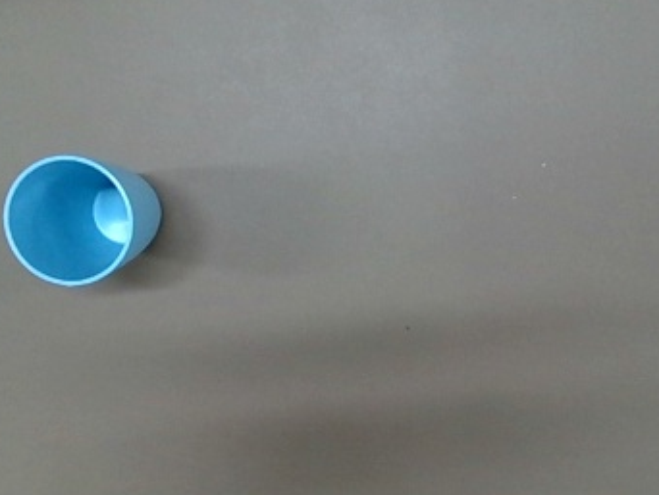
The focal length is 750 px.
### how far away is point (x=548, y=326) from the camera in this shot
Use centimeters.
Roughly 54 centimeters from the viewpoint.

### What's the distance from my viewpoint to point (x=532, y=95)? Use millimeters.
It's roughly 524 millimeters from the lens.

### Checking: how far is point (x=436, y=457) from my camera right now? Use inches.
I'd say 22 inches.

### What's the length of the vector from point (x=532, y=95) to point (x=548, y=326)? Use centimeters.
Around 17 centimeters.

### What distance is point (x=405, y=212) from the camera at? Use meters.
0.54 meters, roughly.

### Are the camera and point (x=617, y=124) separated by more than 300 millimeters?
yes

